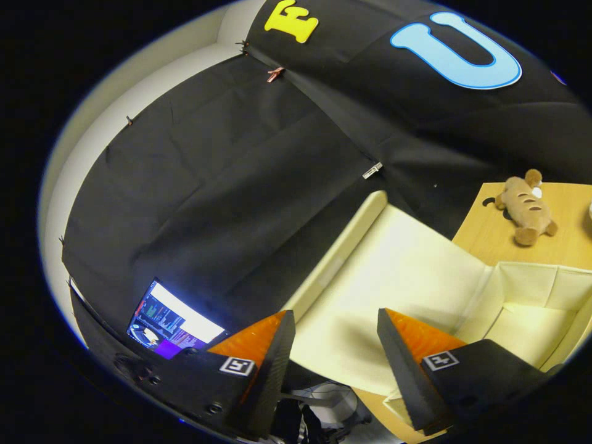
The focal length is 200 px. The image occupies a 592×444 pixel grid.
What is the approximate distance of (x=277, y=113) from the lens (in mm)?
815

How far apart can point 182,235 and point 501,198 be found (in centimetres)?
114.6

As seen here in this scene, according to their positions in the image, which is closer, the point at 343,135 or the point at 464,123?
the point at 464,123

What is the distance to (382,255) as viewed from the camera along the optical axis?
7.42 inches

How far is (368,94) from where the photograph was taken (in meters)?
0.612

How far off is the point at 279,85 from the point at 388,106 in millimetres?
576

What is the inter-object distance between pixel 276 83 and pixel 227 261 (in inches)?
39.72

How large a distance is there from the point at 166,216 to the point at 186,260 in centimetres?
23.4

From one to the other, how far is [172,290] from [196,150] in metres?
0.673

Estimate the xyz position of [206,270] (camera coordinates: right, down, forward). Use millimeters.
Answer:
(-388, 225, 784)

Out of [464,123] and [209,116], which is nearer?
[464,123]

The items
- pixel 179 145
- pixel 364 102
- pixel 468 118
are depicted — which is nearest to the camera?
pixel 468 118

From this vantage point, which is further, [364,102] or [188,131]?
[188,131]

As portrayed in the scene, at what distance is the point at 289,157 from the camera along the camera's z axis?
815mm

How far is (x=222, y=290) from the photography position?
0.790 meters

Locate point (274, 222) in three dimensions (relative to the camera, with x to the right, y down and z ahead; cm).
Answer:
(-8.9, 0.1, 80.8)

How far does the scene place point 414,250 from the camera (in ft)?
0.595

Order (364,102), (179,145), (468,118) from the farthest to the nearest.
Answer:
(179,145), (364,102), (468,118)

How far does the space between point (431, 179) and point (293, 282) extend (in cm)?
77.7

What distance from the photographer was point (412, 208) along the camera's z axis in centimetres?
82.3

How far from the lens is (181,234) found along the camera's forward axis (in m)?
0.780

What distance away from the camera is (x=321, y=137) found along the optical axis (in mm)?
822

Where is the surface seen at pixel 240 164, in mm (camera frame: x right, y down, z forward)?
(-242, -271, 802)
